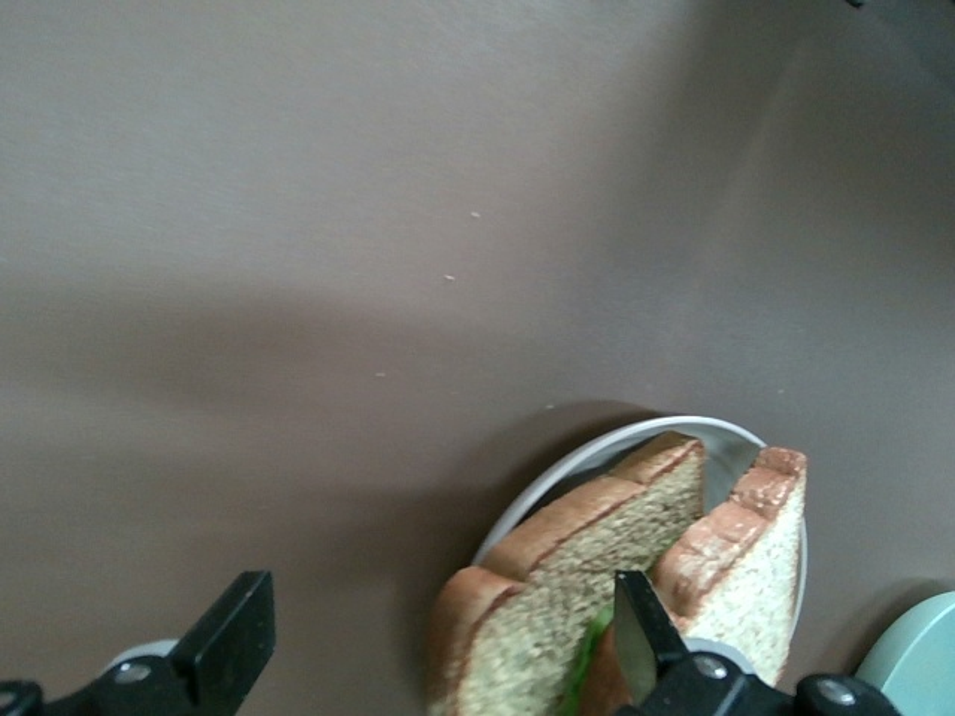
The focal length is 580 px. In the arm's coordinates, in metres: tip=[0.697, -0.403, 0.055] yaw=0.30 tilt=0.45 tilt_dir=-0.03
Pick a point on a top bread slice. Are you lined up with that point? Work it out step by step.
Top bread slice: at (512, 615)
Spot straight below the gripper: (385, 494)
Offset right in the picture ~ 0.029 m
Offset up in the picture ~ -0.031 m
Picture right, in the arm's axes = (cos(yaw), sin(yaw)) = (cos(0.30), sin(0.30)) = (0.955, 0.296)
Picture up, in the arm's axes = (-sin(yaw), cos(yaw)) = (-0.296, 0.955)
Move = offset right * picture right + offset up * picture up = 0.029 * (0.955, 0.296) + (-0.031) * (-0.296, 0.955) = (0.037, -0.021) m
New position = tip + move = (0.697, -0.403) + (0.037, -0.021) = (0.734, -0.424) m
Length of the move = sqrt(0.037**2 + (-0.021)**2) = 0.043 m
Lined up (within 0.02 m)? 0.043 >= 0.02, so no
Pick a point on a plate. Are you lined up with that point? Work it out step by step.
Plate: at (731, 446)
Spot straight below the gripper: (385, 494)
Offset right in the picture ~ 0.155 m
Offset up in the picture ~ -0.001 m
Picture right, in the arm's axes = (cos(yaw), sin(yaw)) = (cos(0.30), sin(0.30)) = (0.955, 0.296)
Picture up, in the arm's axes = (-sin(yaw), cos(yaw)) = (-0.296, 0.955)
Move = offset right * picture right + offset up * picture up = 0.155 * (0.955, 0.296) + (-0.001) * (-0.296, 0.955) = (0.148, 0.045) m
New position = tip + move = (0.697, -0.403) + (0.148, 0.045) = (0.845, -0.358) m
Length of the move = sqrt(0.148**2 + 0.045**2) = 0.155 m
Lined up (within 0.02 m)? 0.155 >= 0.02, so no
